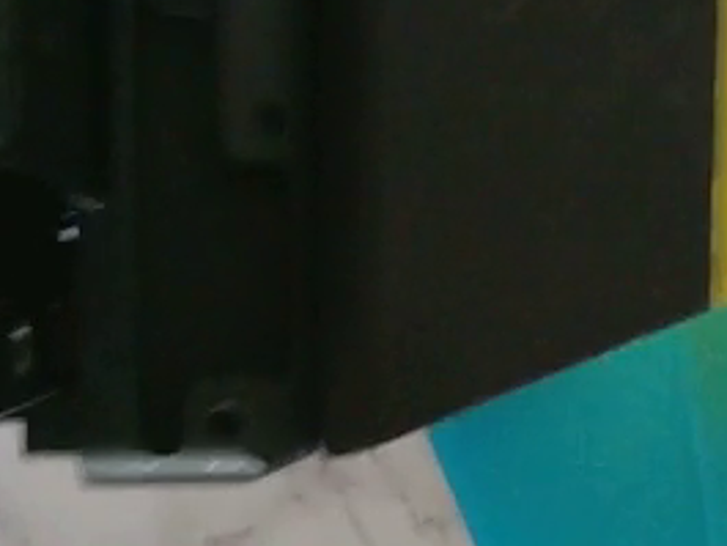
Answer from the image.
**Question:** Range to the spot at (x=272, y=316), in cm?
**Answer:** Roughly 9.4 cm.

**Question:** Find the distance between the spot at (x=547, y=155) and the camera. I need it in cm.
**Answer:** Roughly 9.0 cm.

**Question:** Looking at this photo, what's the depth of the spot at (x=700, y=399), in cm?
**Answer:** Roughly 13.1 cm.

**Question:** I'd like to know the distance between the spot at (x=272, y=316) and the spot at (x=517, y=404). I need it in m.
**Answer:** Roughly 0.064 m.

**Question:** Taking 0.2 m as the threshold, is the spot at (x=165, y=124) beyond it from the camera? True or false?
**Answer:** False.

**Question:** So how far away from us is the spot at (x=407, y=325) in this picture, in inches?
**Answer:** Roughly 3.5 in.

